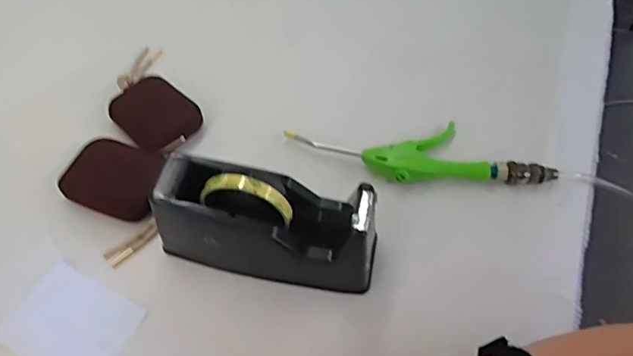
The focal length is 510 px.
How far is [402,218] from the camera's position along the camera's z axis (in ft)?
1.689

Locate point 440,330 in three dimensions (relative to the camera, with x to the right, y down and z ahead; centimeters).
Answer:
(10.8, 13.4, 46.7)

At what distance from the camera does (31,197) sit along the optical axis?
518 mm

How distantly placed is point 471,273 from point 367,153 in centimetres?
15.6

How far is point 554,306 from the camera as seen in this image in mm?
480

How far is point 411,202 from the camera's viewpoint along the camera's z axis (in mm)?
524

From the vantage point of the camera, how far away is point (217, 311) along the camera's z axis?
46.1 centimetres

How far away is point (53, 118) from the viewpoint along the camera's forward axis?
573mm

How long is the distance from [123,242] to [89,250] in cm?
3.4

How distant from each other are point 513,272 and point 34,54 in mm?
645

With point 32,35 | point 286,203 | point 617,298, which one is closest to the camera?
point 286,203

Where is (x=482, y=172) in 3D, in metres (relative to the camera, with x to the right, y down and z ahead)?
(0.168, -0.006, 0.538)

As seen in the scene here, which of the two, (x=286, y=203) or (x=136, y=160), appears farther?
(x=136, y=160)

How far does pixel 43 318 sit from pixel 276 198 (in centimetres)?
25.2

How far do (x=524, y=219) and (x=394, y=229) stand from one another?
0.133 m

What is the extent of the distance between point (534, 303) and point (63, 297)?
17.23 inches

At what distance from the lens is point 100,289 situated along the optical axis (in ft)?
1.585

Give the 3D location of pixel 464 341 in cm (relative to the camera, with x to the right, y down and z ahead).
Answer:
(12.6, 14.0, 45.9)

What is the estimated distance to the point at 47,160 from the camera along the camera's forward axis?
54.0cm

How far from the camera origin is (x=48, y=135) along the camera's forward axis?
1.837 ft

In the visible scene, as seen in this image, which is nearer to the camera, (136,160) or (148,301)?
(148,301)

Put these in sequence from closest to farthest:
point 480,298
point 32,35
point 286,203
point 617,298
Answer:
1. point 286,203
2. point 480,298
3. point 32,35
4. point 617,298

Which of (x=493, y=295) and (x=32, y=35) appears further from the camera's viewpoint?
(x=32, y=35)
